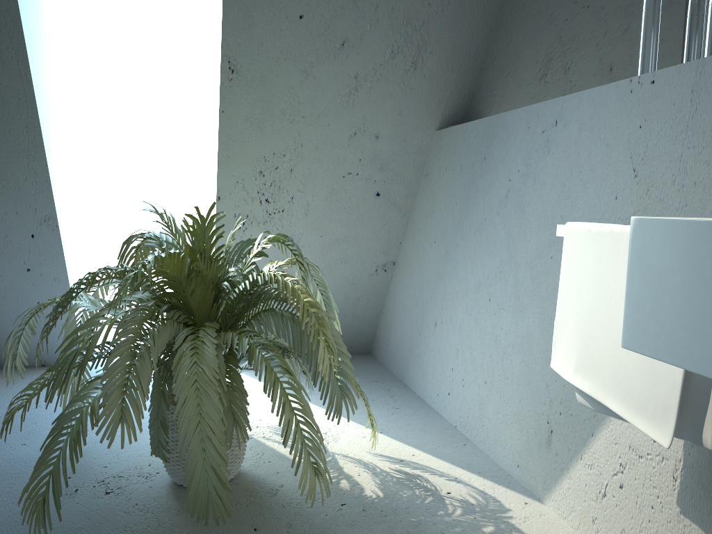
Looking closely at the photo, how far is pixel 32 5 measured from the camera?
224 cm

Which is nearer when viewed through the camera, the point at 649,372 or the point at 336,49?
the point at 649,372

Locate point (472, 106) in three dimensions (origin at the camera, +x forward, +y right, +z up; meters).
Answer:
(2.64, 0.50, 0.69)

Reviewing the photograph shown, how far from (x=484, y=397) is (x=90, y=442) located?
1460 mm

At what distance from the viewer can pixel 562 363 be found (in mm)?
1436

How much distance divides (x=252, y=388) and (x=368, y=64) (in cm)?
158

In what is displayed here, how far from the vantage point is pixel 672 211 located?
4.55 ft

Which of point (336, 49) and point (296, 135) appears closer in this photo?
point (336, 49)

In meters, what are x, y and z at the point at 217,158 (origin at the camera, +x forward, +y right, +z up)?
(2.62, -0.59, 0.46)

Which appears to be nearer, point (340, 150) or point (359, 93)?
point (359, 93)

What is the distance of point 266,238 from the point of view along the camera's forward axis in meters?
2.01

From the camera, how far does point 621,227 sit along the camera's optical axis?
1248 millimetres

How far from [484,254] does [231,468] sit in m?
1.15

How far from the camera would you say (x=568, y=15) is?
6.45ft

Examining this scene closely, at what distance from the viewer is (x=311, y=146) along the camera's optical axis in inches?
104

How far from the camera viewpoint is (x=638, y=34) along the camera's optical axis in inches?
65.3

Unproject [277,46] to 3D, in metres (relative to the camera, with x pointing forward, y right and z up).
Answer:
(2.32, -0.29, 0.83)

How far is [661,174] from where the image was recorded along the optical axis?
1.42 m

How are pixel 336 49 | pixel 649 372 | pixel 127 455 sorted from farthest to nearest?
pixel 336 49 > pixel 127 455 > pixel 649 372

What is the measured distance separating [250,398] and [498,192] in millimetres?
1458

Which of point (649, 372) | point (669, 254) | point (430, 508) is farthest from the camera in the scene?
point (430, 508)

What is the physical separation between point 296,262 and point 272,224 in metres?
0.86

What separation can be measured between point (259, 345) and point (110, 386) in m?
0.58
